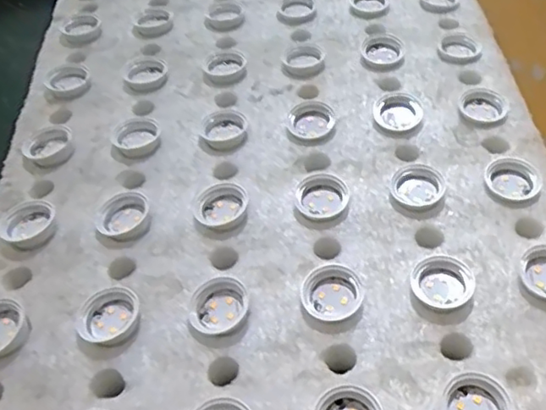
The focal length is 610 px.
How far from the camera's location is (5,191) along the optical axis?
423mm

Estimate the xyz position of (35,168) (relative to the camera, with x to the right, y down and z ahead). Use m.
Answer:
(-0.163, -0.026, 0.430)

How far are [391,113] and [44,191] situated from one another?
0.244 meters

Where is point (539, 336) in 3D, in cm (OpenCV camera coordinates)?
(14.2, 7.0, 31.7)

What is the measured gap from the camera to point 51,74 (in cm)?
49.5

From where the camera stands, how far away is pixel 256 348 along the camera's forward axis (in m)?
0.330

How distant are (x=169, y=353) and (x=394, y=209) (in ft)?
0.519

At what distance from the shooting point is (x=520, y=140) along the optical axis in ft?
1.332

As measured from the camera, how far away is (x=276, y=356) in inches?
12.86

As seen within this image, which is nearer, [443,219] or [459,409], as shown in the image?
[459,409]

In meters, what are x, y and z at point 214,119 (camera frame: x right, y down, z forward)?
(-0.042, -0.063, 0.443)

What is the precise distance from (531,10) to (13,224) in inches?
76.25

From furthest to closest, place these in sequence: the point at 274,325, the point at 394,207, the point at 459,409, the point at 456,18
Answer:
1. the point at 456,18
2. the point at 394,207
3. the point at 274,325
4. the point at 459,409

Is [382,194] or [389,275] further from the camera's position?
[382,194]

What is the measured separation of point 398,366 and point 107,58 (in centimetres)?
34.5

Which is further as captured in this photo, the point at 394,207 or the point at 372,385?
the point at 394,207

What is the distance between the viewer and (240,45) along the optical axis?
505 millimetres

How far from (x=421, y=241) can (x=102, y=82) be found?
0.924ft

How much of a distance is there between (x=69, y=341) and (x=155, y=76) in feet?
0.742

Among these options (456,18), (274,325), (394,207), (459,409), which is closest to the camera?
(459,409)

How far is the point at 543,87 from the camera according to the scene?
1.693 m

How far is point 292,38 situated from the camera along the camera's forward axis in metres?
0.505

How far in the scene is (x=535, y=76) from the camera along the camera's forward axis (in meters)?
1.711
